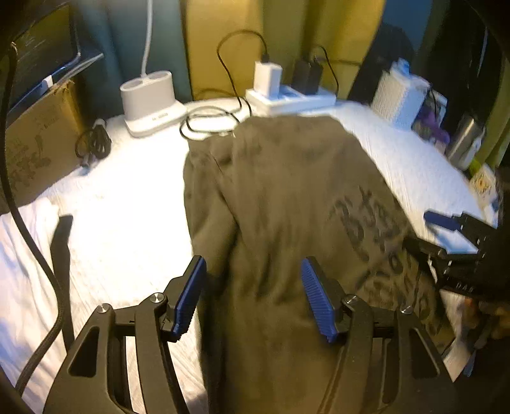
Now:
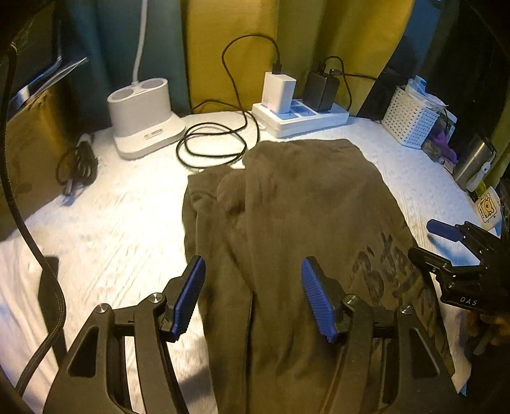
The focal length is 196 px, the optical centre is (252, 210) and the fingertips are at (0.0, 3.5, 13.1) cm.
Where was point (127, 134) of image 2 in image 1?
[137, 117]
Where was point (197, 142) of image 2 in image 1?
[197, 121]
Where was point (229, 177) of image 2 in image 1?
[220, 139]
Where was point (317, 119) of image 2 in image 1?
[304, 101]
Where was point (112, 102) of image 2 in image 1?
[124, 91]
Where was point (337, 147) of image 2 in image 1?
[319, 120]
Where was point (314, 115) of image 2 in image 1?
[301, 98]
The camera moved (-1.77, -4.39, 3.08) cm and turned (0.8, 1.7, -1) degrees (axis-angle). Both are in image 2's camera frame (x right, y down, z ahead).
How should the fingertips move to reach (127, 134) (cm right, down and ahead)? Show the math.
Match in image 1: (137, 117)
Lens distortion: too large to triangulate
Estimated depth ≈ 21.7 cm
Right of the camera ≈ -17.5 cm
Down from the camera ≈ -10.6 cm
From the fingertips = (right, down, depth) − fingertips = (-17.5, -10.6, 21.7) − (0.0, 3.5, 13.1) = (-17.5, -14.1, 8.6) cm
Between the fingers? no
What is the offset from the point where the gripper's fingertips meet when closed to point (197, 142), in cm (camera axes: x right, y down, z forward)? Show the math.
Match in image 1: (197, 121)
Lens distortion: too large to triangulate
Estimated depth ≈ 24.1 cm
Right of the camera ≈ -7.3 cm
Down from the camera ≈ -9.0 cm
From the fingertips = (right, down, depth) − fingertips = (-7.3, -9.0, 24.1) − (0.0, 3.5, 13.1) = (-7.3, -12.5, 11.0) cm
Between the fingers? no
